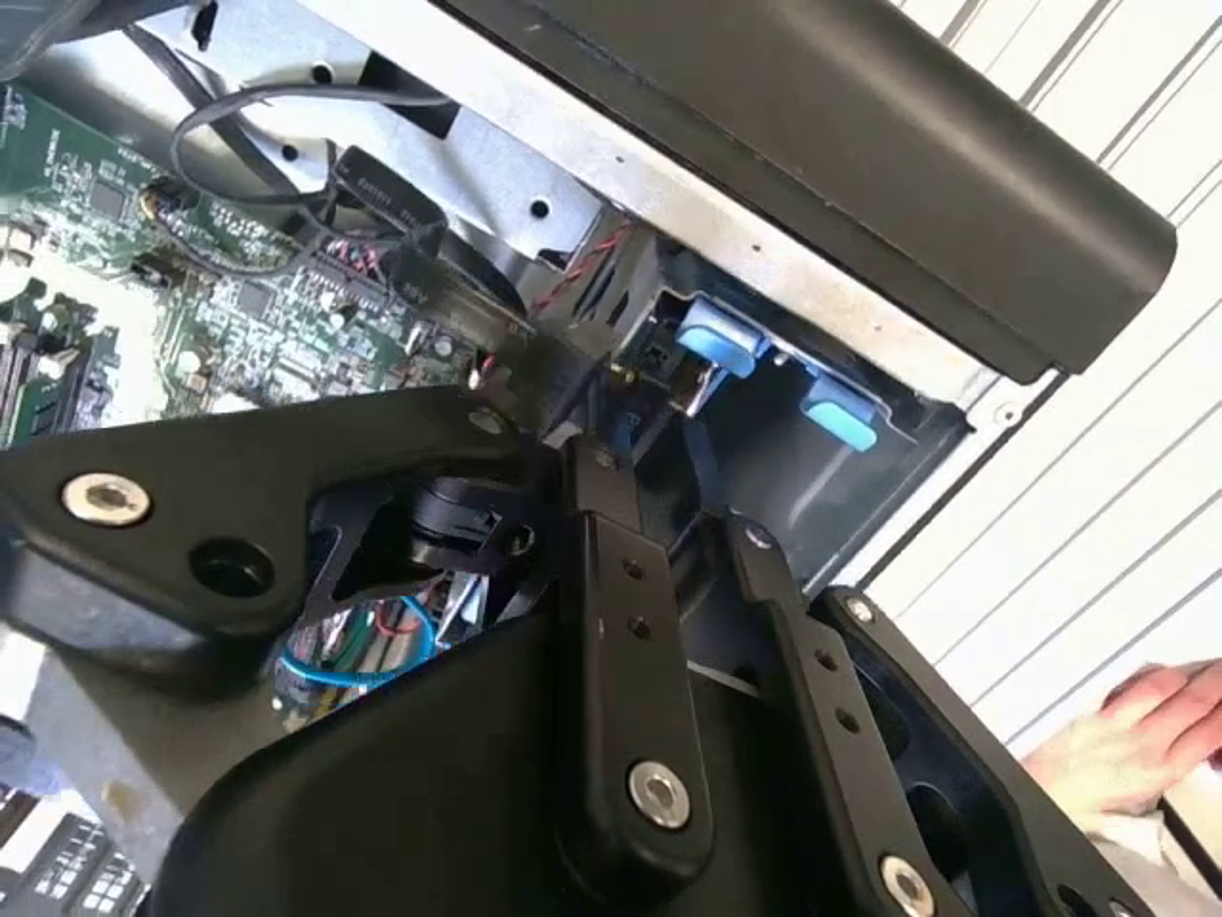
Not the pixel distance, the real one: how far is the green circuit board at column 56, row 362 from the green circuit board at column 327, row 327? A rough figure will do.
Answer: 10 centimetres
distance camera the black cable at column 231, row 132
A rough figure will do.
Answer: 27 centimetres
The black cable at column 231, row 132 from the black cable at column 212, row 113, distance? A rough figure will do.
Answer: 10 centimetres
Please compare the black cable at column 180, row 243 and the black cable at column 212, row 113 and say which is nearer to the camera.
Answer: the black cable at column 212, row 113
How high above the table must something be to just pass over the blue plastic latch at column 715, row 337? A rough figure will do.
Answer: 15 centimetres
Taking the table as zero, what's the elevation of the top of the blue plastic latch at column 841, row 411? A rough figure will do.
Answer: 16 centimetres
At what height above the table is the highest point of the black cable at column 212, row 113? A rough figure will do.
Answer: 10 centimetres
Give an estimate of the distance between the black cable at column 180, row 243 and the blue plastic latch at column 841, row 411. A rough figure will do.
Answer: 26 centimetres
